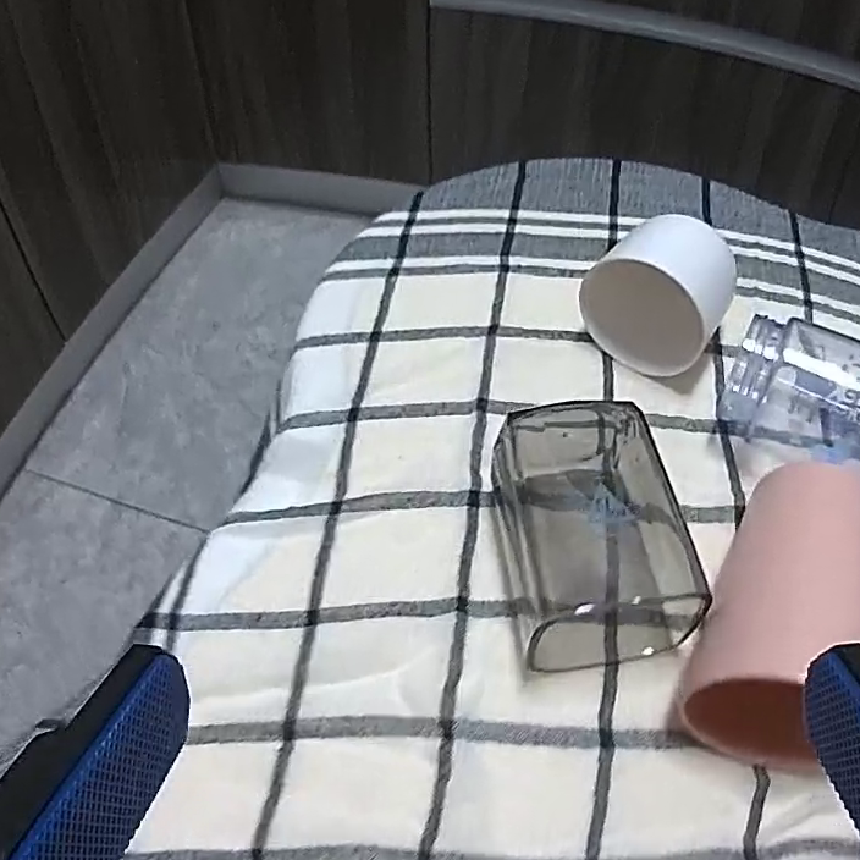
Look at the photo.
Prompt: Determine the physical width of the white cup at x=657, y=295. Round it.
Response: ~0.08 m.

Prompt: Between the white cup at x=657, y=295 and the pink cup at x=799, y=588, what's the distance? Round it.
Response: ~0.16 m.

